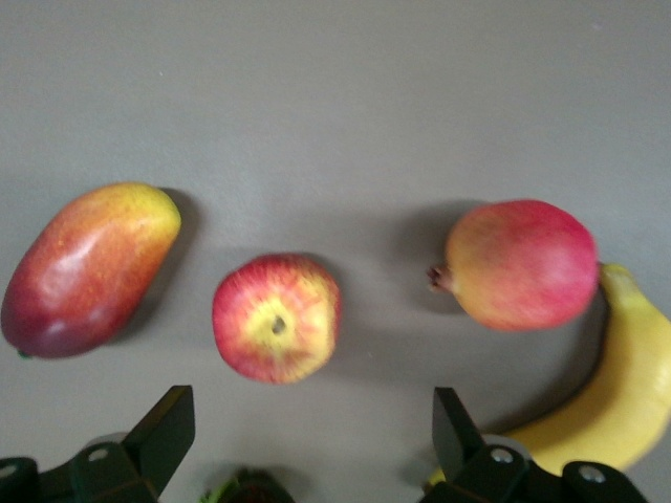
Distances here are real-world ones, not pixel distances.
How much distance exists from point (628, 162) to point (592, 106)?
0.04 m

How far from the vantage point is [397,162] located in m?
0.26

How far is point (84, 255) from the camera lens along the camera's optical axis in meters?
0.21

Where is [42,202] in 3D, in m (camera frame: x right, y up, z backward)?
(-0.194, 0.035, -0.264)

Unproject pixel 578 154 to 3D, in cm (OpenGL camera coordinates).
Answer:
(15.6, 6.6, -26.3)

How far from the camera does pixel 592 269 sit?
205 mm

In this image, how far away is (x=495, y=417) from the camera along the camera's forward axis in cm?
27.7

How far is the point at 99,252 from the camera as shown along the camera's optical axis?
215mm

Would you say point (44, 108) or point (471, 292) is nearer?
point (471, 292)

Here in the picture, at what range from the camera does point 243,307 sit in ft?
0.68

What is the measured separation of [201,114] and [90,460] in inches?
8.44

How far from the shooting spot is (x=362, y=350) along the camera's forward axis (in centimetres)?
27.3

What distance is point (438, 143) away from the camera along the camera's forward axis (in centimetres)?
26.2

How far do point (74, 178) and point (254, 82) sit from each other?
133mm

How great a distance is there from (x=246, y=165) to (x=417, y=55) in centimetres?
13.0

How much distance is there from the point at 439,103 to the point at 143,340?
25.0 cm

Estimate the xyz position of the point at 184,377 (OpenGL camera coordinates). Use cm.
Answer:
(-10.5, -8.3, -27.4)

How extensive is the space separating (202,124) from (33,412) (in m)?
0.23

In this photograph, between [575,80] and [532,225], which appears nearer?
[532,225]

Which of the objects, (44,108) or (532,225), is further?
(44,108)

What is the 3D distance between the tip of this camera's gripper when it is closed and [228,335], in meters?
0.07

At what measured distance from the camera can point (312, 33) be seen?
0.26m

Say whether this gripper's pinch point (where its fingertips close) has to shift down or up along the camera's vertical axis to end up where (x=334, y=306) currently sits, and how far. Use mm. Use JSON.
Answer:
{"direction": "up", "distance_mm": 35}

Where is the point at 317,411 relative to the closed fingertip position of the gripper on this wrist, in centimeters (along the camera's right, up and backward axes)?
(-0.4, -4.4, -11.2)

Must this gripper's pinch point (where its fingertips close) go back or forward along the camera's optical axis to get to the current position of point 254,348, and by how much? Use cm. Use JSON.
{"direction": "forward", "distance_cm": 4.6}
